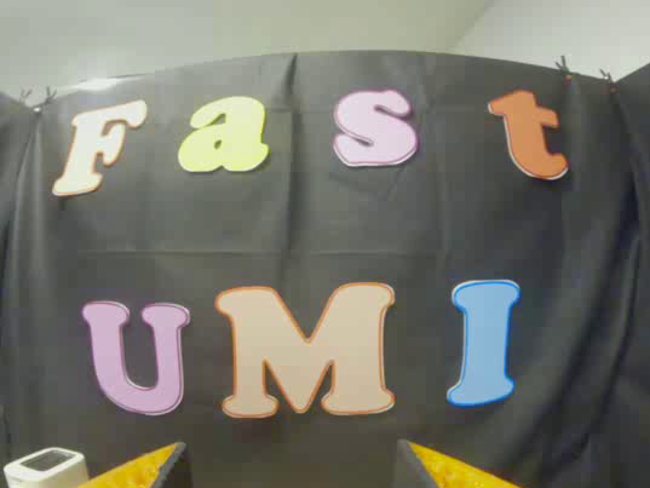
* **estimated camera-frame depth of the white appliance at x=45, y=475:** 46.9 centimetres
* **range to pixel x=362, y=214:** 85.5 centimetres
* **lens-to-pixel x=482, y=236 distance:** 84.6 centimetres
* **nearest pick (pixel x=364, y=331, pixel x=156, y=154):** Pixel x=364, y=331
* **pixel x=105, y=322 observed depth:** 78.2 centimetres
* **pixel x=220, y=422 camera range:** 72.9 centimetres
